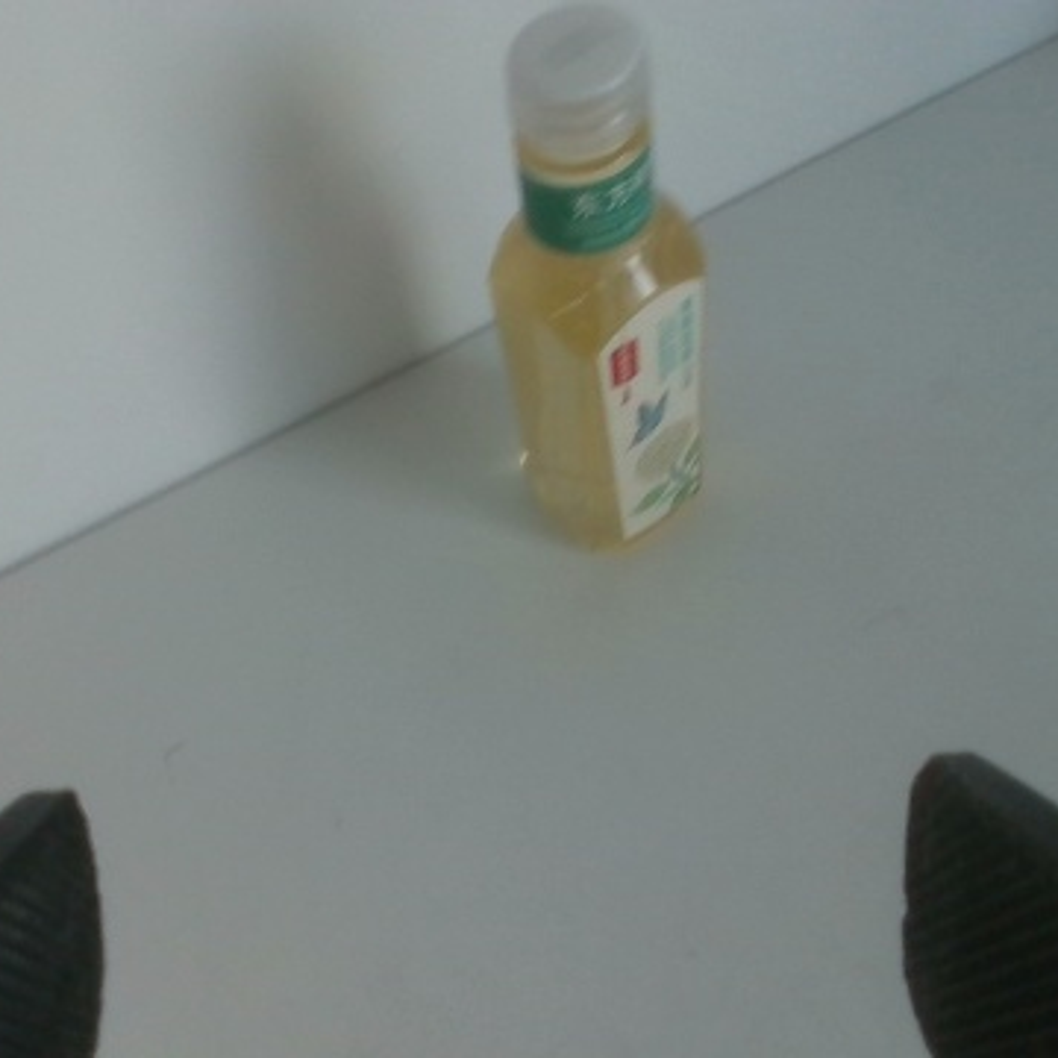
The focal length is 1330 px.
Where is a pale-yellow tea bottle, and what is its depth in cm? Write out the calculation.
Position in the image: (609, 295)
Opposite edges: (492, 274), (703, 274)
Apparent span = 703 − 492 = 211 px
Actual span ≈ 6.7 cm
Distance from the camera = focal length × actual span ÷ apparent span = 1330 × 6.7 ÷ 211 = 42.2 cm
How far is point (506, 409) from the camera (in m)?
0.567
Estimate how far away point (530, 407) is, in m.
0.462
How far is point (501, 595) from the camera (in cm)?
51.4
